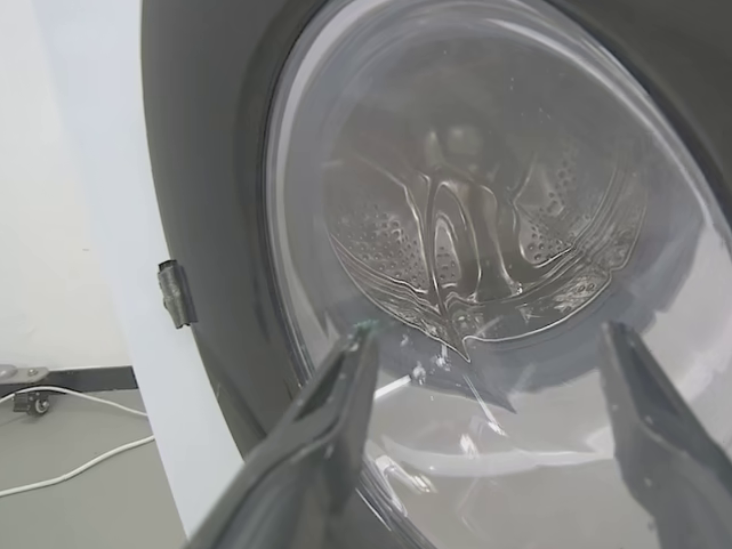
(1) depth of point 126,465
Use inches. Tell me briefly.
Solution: Along the camera's viewing axis, point 126,465 is 39.6 inches out.
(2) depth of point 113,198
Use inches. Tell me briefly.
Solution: Along the camera's viewing axis, point 113,198 is 17.5 inches out.
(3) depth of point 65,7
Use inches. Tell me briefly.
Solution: Along the camera's viewing axis, point 65,7 is 15.8 inches out.
